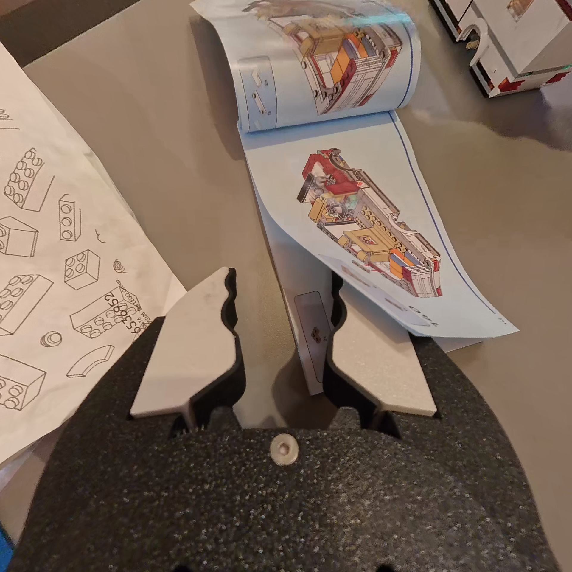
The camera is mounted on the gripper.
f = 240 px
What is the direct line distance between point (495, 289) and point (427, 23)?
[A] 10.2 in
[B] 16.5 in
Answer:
[A] 10.2 in
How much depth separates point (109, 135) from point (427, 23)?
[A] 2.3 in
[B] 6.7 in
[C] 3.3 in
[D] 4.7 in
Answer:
[A] 2.3 in
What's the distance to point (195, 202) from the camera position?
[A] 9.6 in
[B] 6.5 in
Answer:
[B] 6.5 in
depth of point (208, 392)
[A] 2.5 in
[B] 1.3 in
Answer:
[A] 2.5 in
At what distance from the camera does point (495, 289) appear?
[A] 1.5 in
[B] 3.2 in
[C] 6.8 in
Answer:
[C] 6.8 in
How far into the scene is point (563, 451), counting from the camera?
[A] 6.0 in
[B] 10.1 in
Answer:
[A] 6.0 in
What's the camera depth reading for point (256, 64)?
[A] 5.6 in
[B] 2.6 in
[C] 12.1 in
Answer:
[A] 5.6 in
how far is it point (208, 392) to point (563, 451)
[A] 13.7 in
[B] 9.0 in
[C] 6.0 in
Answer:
[B] 9.0 in
